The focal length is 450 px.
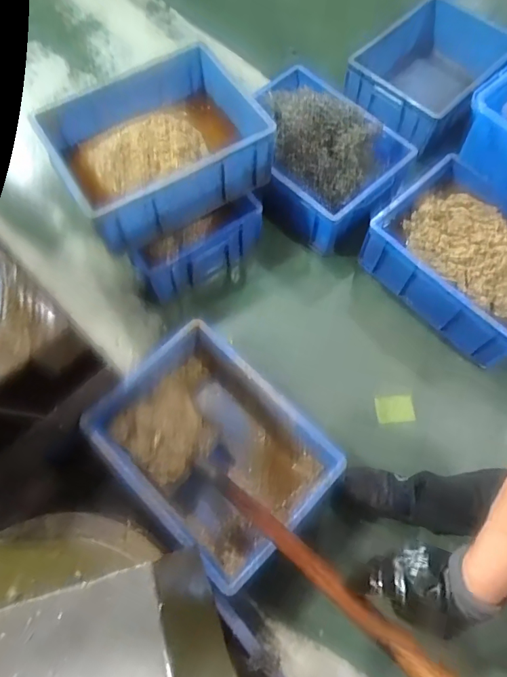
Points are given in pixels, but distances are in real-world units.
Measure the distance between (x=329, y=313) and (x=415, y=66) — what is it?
37.07 inches

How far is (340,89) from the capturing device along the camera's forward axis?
51.16 inches

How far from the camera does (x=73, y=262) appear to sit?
1256mm

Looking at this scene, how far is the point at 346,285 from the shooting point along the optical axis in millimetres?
1243

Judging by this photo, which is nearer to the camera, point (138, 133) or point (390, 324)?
point (138, 133)

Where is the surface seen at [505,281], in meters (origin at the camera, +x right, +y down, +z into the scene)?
(0.611, -0.137, 1.080)

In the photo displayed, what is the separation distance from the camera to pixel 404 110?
4.172 feet

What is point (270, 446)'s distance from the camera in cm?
107.9

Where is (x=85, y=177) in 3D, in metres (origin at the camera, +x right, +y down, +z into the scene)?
(-0.395, -0.377, 1.045)

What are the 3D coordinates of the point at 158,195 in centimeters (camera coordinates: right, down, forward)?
(-20.1, -30.3, 94.7)

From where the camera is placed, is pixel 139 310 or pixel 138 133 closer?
pixel 138 133

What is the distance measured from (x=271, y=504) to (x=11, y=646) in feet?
2.582

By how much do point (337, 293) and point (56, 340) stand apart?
0.731 meters

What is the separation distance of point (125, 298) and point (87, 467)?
47.0cm

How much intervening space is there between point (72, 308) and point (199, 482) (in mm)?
577

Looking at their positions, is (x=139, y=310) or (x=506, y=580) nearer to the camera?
(x=506, y=580)

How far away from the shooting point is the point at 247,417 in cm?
109.5

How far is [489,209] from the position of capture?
114.8 centimetres

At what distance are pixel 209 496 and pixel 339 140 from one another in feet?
3.116

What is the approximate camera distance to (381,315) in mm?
1228

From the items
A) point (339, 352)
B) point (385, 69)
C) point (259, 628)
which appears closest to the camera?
point (259, 628)

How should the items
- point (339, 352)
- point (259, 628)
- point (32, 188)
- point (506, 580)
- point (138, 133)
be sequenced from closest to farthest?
1. point (506, 580)
2. point (259, 628)
3. point (138, 133)
4. point (339, 352)
5. point (32, 188)

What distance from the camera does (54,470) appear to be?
0.997 m
